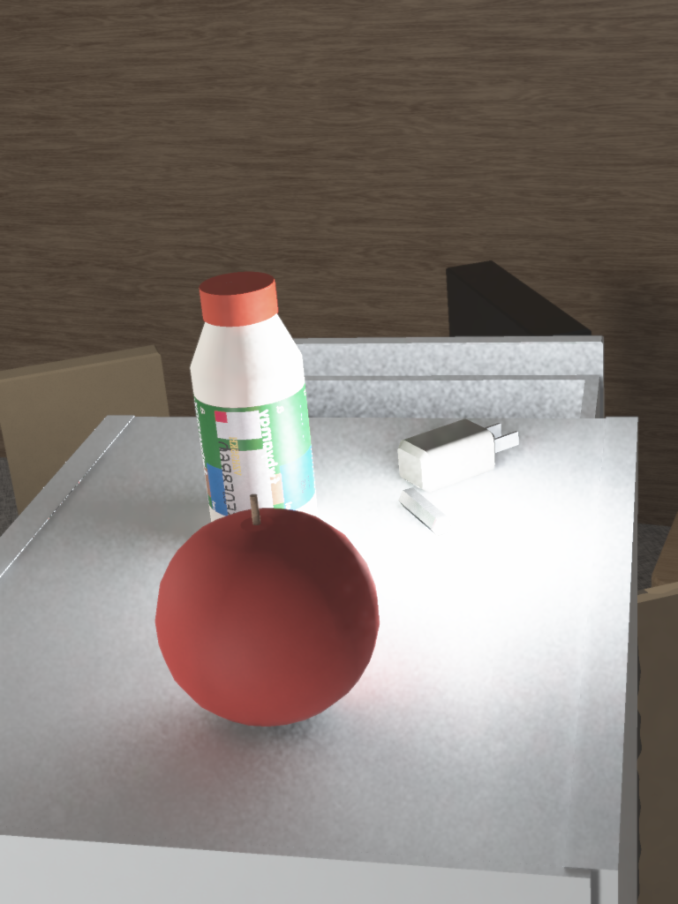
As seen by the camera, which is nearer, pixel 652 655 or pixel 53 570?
pixel 53 570

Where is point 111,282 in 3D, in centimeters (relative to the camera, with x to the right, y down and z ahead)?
(-65.9, -49.2, 412.2)

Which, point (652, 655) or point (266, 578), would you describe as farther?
point (652, 655)

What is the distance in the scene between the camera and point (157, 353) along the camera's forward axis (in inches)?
99.07

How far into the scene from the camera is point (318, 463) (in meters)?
0.662

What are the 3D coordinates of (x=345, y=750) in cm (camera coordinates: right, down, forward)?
(0.2, 9.6, 45.9)

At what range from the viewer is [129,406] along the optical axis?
2.537 metres

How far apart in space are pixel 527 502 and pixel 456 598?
0.084 m

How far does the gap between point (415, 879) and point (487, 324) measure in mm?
2371

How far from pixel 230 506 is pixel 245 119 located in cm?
329.3

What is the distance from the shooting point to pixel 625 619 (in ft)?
1.692

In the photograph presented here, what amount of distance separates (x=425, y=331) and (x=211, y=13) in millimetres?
991

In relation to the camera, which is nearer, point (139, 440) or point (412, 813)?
point (412, 813)

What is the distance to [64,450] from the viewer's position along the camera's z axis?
2535 millimetres

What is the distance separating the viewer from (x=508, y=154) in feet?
11.522

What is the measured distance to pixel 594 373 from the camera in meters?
0.832

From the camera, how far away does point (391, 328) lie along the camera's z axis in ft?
12.589
